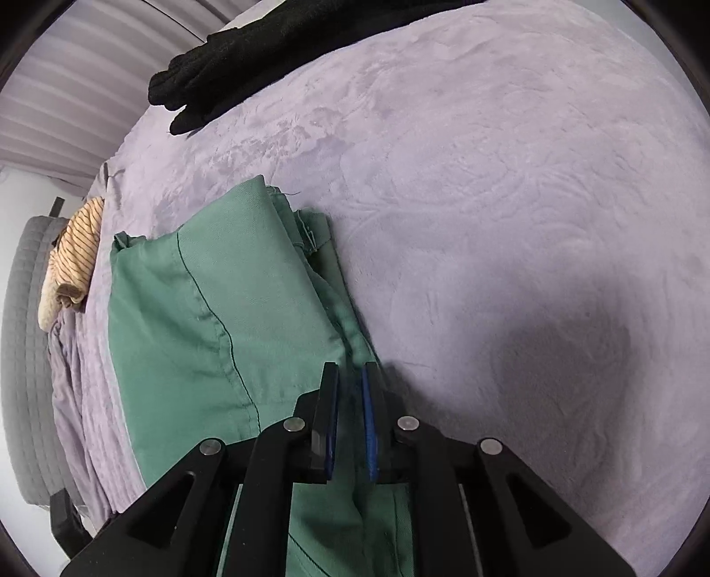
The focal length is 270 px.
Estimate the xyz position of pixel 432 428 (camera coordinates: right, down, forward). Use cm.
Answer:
(2.5, 3.8, 7.2)

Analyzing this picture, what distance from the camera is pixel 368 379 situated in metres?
0.103

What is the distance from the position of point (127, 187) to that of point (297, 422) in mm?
728

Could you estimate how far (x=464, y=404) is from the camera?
104 mm

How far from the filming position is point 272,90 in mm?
217

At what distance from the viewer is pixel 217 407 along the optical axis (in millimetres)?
140

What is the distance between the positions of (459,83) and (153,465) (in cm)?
32.0

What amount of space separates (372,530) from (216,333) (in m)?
0.136

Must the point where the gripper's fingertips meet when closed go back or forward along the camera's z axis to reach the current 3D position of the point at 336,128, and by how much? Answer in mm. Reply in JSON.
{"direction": "forward", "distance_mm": 28}

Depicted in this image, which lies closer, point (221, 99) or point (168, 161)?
point (221, 99)

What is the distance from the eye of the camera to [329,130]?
0.527 ft

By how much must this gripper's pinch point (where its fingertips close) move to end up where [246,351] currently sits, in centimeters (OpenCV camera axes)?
(-5.6, -0.9, 0.9)

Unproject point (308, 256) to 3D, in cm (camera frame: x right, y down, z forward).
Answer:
(-2.1, -2.3, 14.4)

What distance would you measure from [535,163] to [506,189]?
0.022 m

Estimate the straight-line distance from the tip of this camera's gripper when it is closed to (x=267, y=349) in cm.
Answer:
4.3

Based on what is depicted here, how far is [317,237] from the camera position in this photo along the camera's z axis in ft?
0.479

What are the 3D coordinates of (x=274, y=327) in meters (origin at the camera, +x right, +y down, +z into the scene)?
(-0.035, 0.013, 0.127)

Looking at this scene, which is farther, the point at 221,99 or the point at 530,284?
the point at 221,99

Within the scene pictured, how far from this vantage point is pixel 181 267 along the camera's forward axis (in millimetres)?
143

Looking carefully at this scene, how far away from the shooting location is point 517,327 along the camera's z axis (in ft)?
0.311

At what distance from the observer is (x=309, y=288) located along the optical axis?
12.2cm

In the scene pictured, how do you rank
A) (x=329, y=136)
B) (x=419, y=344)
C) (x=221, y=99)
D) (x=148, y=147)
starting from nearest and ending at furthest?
1. (x=419, y=344)
2. (x=329, y=136)
3. (x=221, y=99)
4. (x=148, y=147)

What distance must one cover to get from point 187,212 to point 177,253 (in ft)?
0.380

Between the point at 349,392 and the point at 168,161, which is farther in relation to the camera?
the point at 168,161

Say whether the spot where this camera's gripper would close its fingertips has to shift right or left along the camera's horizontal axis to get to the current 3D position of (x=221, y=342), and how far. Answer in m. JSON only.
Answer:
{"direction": "left", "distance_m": 0.074}

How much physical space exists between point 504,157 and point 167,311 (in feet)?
0.704

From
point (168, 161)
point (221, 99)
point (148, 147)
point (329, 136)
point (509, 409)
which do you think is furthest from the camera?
point (148, 147)
